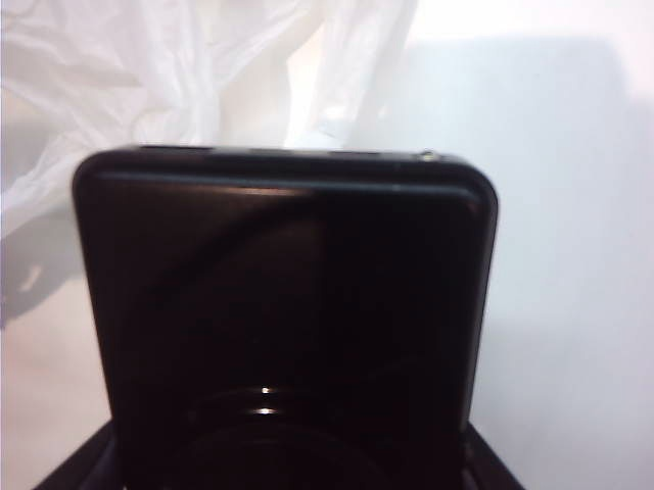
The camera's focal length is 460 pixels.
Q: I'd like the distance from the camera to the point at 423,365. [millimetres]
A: Roughly 81 millimetres.
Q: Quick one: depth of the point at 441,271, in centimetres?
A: Around 7.6 centimetres.
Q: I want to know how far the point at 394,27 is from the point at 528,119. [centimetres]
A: The distance is about 6.4 centimetres.
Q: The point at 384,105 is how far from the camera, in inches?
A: I'd estimate 7.5 inches.
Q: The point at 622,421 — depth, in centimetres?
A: The depth is 17.9 centimetres.
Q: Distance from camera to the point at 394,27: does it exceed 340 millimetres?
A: No
